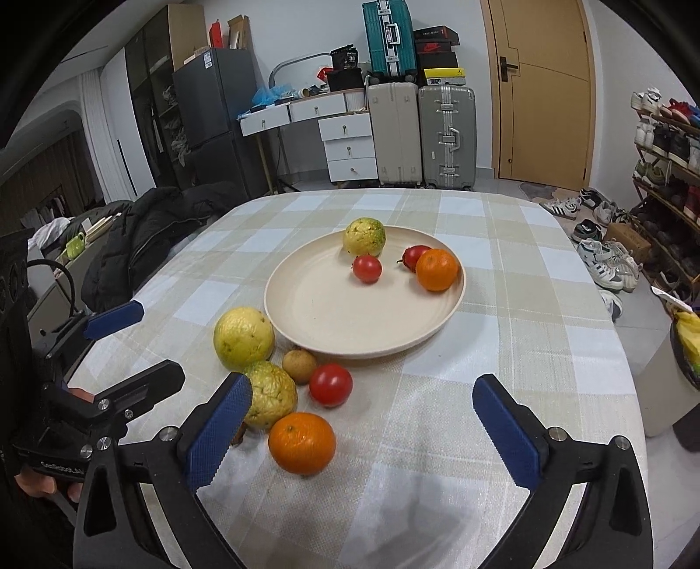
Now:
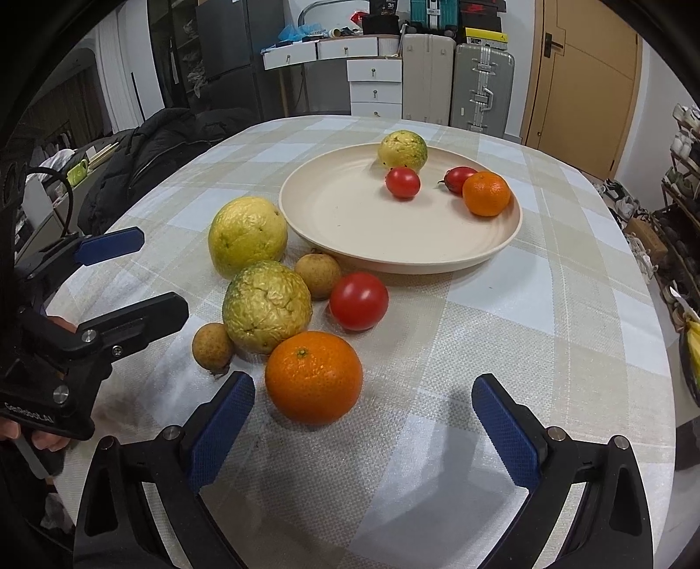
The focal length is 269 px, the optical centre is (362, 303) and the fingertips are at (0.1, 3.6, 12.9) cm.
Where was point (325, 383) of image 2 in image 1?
[306, 447]
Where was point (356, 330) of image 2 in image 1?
[330, 406]
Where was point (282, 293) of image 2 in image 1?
[273, 388]
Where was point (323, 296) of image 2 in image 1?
[305, 382]
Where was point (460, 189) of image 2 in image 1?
[414, 269]
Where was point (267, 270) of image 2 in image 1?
[261, 372]
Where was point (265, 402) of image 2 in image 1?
[271, 462]
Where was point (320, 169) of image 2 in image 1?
[296, 264]
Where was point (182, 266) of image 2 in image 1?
[193, 358]
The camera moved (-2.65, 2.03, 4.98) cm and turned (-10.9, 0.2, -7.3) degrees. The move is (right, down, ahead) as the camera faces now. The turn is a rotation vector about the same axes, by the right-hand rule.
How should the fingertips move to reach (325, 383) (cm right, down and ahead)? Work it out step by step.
In image 1: (306, 447)
Lens distortion: too large to triangulate
Estimated depth ≈ 9.6 cm
Right of the camera ≈ -1.4 cm
Down from the camera ≈ 3.0 cm
Offset = (right, down, depth) − fingertips = (-1.4, 3.0, 9.6) − (0.1, 3.6, 12.9) = (-1.5, -0.6, -3.3) cm
If I closed now, would that point be between the fingertips? maybe
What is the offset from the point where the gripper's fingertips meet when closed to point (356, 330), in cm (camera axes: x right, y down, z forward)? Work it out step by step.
In image 1: (330, 406)
Lens distortion: too large to triangulate
Estimated depth ≈ 13.7 cm
Right of the camera = (x − centre x) × depth ÷ focal length = (356 − 362) × 13.7 ÷ 269 = -0.3 cm
Down from the camera = (y − centre y) × depth ÷ focal length = (330 − 303) × 13.7 ÷ 269 = 1.4 cm
Offset = (right, down, depth) − fingertips = (-0.3, 1.4, 13.7) − (0.1, 3.6, 12.9) = (-0.4, -2.2, 0.8) cm
If I closed now, would that point be between the fingertips? no
